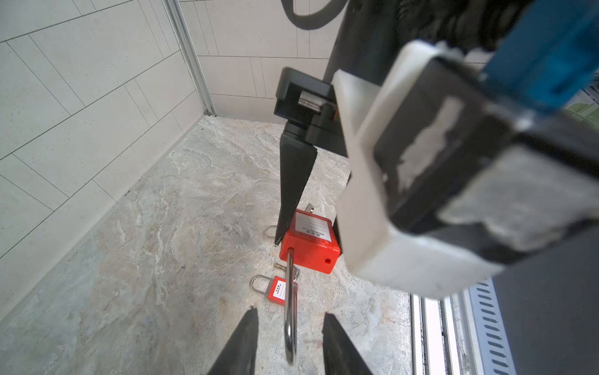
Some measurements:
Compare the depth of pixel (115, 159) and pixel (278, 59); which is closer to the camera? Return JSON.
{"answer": "pixel (115, 159)"}
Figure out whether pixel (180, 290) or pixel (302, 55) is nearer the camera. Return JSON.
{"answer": "pixel (180, 290)"}
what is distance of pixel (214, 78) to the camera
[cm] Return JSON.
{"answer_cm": 76.8}
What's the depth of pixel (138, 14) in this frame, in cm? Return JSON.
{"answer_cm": 56.2}
